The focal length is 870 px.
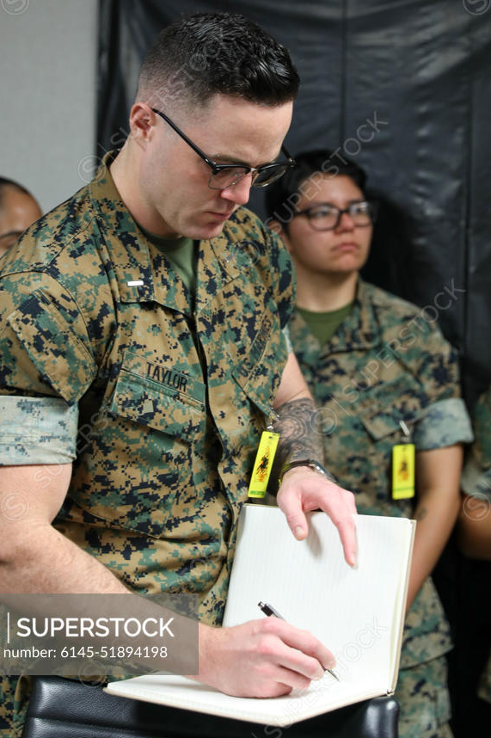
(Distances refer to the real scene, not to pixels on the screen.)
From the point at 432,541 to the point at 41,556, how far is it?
144 centimetres

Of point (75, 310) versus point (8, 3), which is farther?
point (8, 3)

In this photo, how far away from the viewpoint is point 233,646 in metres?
1.04

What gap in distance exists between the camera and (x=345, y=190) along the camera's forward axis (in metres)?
2.40

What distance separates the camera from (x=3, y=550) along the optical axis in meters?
1.09

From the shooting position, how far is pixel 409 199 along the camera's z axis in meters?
2.63

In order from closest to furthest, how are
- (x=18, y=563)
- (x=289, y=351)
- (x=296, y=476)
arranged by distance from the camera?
(x=18, y=563) < (x=296, y=476) < (x=289, y=351)

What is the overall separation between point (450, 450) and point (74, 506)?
1354mm

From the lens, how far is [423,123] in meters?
2.60

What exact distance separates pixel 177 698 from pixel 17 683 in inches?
17.7

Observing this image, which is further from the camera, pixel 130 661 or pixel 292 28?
pixel 292 28

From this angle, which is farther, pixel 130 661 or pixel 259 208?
pixel 259 208

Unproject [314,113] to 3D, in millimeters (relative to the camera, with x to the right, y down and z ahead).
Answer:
(209, -777, 2634)

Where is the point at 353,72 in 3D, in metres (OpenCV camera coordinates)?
(0.33, -0.89, 2.60)

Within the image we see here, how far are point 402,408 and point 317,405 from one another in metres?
0.23

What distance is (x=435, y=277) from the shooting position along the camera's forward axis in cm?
264

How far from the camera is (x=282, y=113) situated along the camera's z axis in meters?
1.20

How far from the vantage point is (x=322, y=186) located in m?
2.40

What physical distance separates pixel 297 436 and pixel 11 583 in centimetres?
56

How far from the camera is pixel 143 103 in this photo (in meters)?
1.24

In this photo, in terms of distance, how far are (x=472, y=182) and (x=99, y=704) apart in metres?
2.01

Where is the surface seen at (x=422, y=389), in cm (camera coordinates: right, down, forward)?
(48, 5, 236)

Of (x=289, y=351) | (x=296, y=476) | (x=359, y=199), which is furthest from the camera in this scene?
(x=359, y=199)
